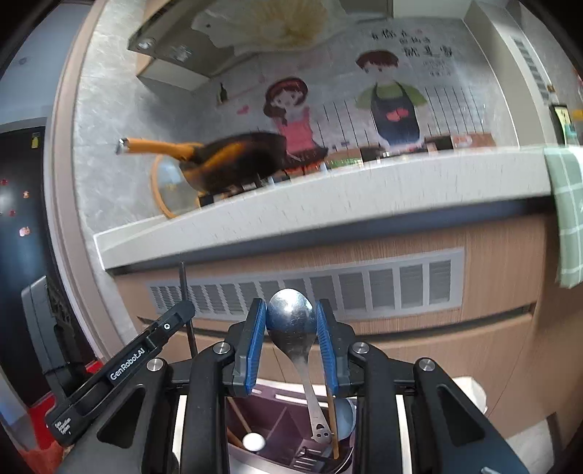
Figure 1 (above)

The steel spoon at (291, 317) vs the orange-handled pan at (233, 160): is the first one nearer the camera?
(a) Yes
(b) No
(a)
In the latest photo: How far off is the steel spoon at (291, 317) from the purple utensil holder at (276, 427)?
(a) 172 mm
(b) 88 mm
(a)
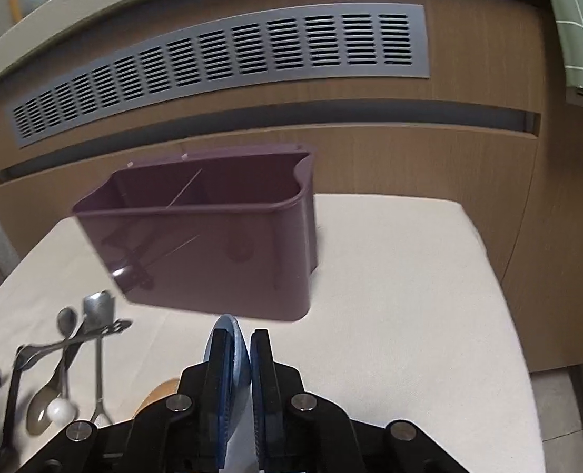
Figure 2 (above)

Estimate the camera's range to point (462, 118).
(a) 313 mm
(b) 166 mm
(a)
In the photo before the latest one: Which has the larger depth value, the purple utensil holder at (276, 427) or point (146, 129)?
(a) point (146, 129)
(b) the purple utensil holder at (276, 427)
(a)
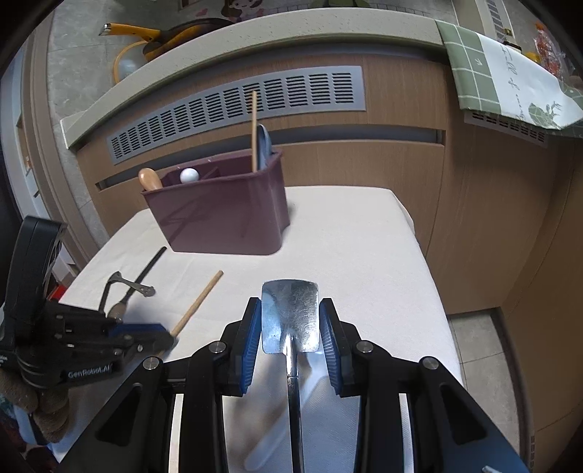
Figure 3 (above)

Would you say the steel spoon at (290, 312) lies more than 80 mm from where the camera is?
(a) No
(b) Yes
(b)
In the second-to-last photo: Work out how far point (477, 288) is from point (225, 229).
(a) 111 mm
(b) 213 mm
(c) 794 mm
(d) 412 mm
(b)
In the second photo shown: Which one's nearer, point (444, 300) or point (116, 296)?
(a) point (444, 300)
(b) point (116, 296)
(a)
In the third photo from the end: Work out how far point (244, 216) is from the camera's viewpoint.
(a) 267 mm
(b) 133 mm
(a)
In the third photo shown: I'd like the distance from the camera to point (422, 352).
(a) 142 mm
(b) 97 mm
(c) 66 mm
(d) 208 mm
(a)
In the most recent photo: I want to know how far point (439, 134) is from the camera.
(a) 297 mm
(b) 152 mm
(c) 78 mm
(a)
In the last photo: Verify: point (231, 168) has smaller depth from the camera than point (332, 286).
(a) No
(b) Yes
(a)
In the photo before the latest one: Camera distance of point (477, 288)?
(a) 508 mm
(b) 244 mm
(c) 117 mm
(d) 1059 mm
(b)
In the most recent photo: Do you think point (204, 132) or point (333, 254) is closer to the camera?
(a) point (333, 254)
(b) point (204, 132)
(a)
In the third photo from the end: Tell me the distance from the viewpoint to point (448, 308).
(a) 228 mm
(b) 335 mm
(a)
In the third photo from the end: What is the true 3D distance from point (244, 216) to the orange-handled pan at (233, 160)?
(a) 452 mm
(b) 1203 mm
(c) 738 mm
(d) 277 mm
(d)
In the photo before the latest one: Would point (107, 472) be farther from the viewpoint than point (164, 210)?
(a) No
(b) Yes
(a)
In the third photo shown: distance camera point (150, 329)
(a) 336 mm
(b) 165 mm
(b)
